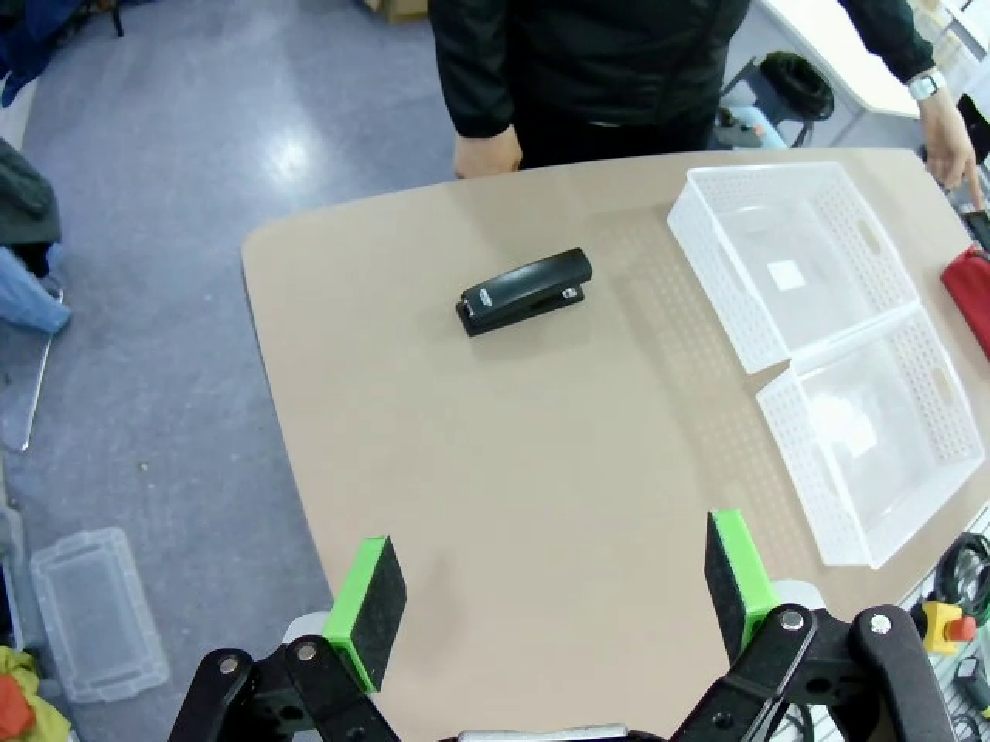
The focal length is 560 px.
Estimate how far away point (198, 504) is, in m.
1.180
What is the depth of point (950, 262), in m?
0.737
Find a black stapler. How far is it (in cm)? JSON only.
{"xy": [542, 286], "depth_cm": 46.1}
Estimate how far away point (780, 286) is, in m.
0.591
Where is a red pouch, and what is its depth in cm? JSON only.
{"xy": [967, 274], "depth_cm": 65.8}
